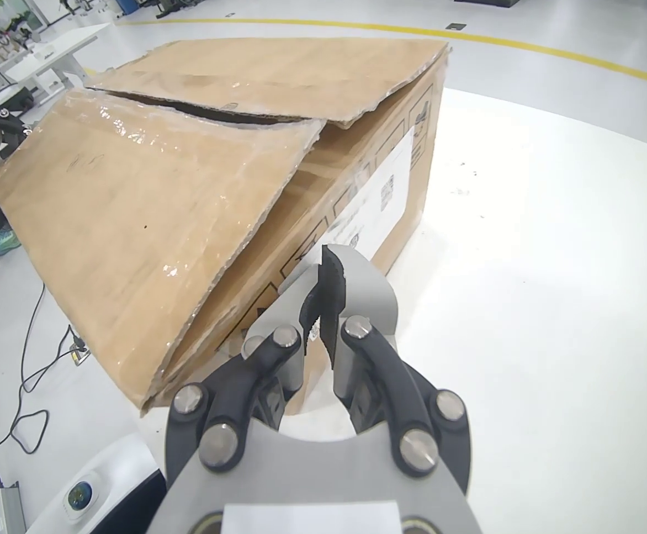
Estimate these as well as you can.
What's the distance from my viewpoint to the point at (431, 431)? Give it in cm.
About 6.0 cm

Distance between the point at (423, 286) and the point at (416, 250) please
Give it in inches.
About 1.6 in

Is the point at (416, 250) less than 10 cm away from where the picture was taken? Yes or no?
No

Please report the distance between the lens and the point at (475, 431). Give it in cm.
About 18.3 cm

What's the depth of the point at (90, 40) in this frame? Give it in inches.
About 50.5 in

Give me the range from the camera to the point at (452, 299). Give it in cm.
About 23.4 cm

